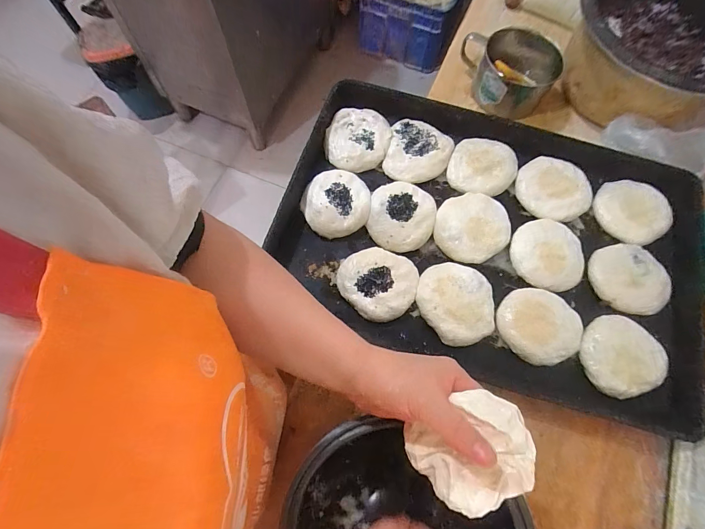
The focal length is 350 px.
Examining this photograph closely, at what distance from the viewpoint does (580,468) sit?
0.448m

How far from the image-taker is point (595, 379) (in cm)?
46.3

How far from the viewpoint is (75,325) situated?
0.171 m

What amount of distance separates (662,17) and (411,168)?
0.559 meters

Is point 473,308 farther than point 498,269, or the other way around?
point 498,269

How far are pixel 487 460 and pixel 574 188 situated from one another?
499mm

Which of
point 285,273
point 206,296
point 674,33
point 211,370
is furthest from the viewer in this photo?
point 674,33

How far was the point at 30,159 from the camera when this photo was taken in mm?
159

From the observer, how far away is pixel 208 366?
234 millimetres

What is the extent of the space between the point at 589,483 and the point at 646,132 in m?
0.537

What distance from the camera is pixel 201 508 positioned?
19.7cm

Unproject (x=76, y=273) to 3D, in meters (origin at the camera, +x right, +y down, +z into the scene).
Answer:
(-0.136, 0.005, 0.176)

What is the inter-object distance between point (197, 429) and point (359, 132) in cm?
52.6

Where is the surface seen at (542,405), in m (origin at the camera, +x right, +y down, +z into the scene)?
(0.257, 0.191, 0.466)

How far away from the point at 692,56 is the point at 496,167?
41.1cm

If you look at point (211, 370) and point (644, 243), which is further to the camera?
point (644, 243)

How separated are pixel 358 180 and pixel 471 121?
24.1 centimetres

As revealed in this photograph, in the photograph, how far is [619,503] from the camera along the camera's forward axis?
17.10 inches

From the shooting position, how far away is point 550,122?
27.14 inches

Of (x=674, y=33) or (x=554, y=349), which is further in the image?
(x=674, y=33)

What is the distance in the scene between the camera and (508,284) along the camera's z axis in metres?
0.526

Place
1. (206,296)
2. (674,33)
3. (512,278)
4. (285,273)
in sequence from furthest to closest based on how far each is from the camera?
(674,33)
(512,278)
(285,273)
(206,296)

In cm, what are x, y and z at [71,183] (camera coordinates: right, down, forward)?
(-13.7, -3.9, 17.5)
